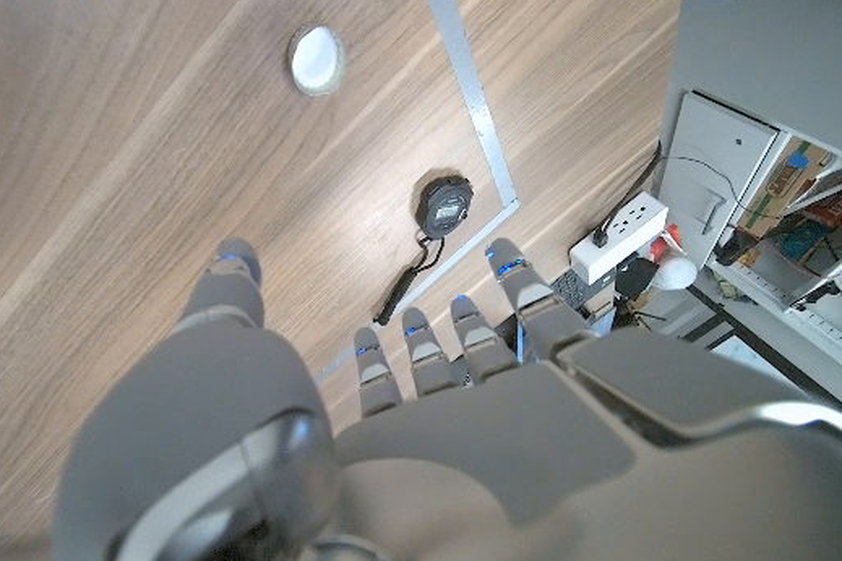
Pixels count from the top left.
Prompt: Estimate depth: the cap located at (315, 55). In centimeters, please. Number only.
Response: 24.7

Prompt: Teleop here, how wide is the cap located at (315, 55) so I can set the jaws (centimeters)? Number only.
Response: 3.8

